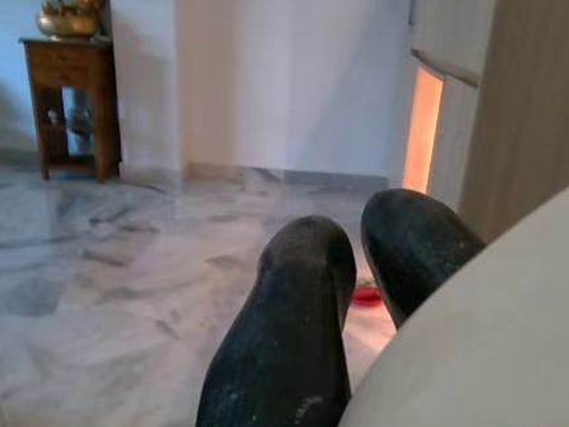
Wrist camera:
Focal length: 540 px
From where this photo was taken, how far away is pixel [555, 387]? -> Around 6 cm.
How far is pixel [417, 398] from where the picture was taken? -> Around 8 cm.
Let me know the depth of pixel [541, 114]. -> Around 81 cm.
Identify whichever of pixel [567, 312] and pixel [529, 135] lies farther from the camera. -> Pixel [529, 135].
Looking at this photo, what's the depth of pixel [464, 280]? -> Around 9 cm.
